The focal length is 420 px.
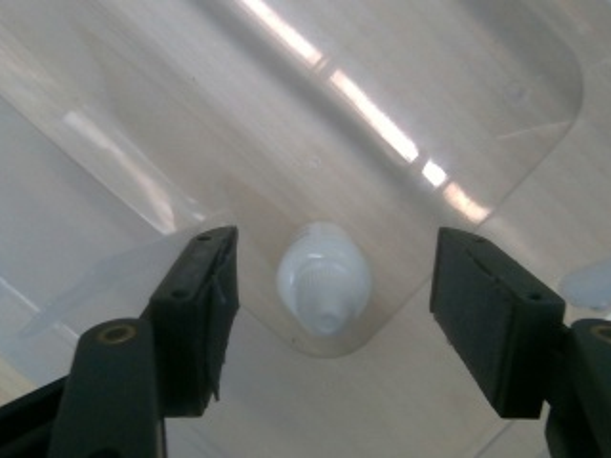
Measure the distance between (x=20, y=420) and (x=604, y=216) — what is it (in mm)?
216

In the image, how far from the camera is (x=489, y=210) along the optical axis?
18.3 cm

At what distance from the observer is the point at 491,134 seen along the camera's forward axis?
0.178 m

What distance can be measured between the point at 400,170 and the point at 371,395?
10.5 cm

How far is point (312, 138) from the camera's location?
0.178 metres

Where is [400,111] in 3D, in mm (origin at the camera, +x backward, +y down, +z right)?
(-176, -50, 40)

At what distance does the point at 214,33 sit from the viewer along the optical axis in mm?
171

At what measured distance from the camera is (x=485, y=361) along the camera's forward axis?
0.266ft

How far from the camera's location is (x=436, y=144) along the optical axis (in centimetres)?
17.8

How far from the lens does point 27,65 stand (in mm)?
172

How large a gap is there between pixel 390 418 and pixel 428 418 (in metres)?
0.018

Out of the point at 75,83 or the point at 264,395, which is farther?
the point at 264,395

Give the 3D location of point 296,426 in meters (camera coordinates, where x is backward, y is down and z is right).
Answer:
(-0.197, 0.095, -0.004)

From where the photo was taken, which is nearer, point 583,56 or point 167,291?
point 167,291

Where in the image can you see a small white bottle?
(323,281)

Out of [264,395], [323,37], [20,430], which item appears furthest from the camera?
[264,395]

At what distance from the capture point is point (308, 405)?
7.70 inches

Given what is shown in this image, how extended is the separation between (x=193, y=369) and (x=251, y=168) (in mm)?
119
